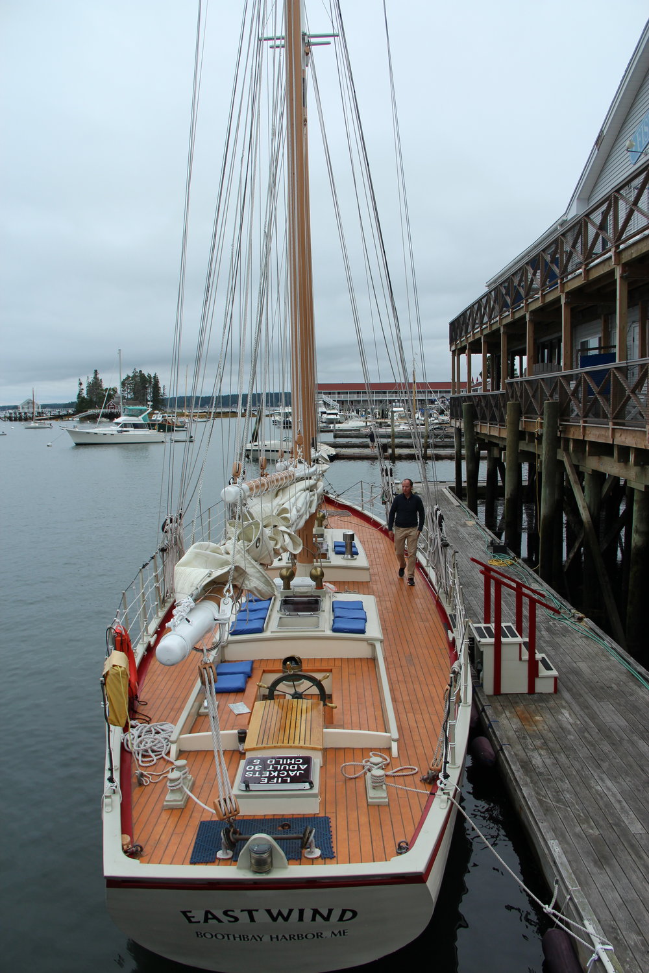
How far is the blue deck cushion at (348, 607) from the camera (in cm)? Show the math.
Edge pixels: (332, 607), (362, 603)
Physical size: about 41.4 cm
Size in pixels = sqrt((362 - 332)^2 + (607 - 603)^2) = 30 px
Focal length: about 610 px
Depth = focal length * physical size / size in pixels = 610 * 41.4 / 30 = 841.8 cm
